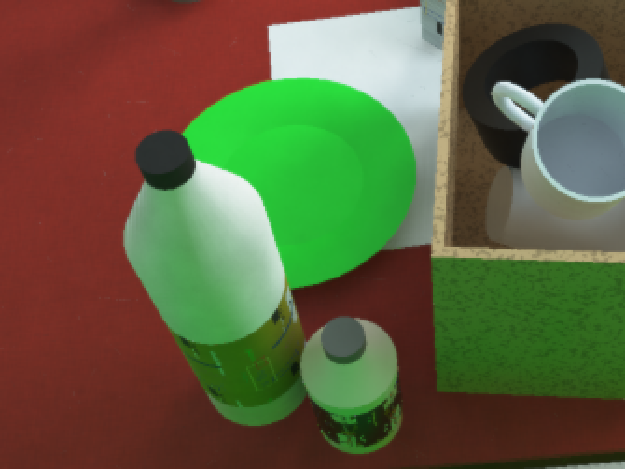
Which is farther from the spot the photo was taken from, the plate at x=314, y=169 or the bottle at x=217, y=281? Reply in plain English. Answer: The plate lies farther out.
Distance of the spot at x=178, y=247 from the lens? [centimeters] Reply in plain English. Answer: Roughly 55.4cm from the viewpoint.
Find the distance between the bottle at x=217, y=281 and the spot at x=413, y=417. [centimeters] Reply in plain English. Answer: I'd say 25.7cm.
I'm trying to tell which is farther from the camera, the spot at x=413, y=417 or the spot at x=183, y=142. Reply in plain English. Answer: It's the spot at x=413, y=417.
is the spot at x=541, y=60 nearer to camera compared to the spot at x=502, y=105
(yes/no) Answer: no
